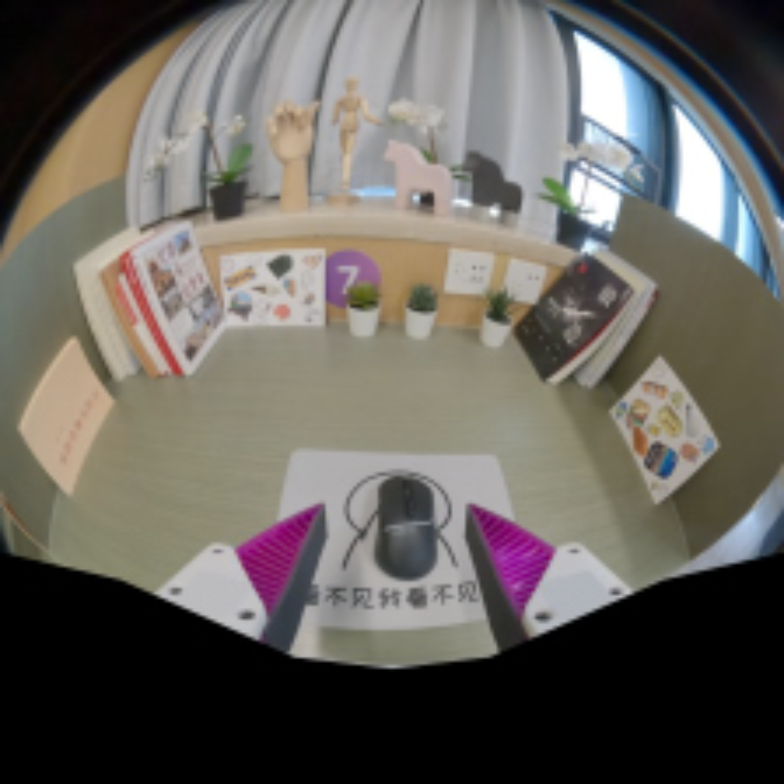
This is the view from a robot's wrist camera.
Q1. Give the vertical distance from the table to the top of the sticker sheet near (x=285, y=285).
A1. 135mm

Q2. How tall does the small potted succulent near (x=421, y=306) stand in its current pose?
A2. 92mm

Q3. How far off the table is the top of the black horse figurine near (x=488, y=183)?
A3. 344mm

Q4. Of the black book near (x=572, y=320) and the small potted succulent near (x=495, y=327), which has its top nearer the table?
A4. the small potted succulent

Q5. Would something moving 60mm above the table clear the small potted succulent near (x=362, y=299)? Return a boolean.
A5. false

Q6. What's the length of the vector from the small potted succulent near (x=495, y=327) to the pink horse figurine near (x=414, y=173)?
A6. 332mm

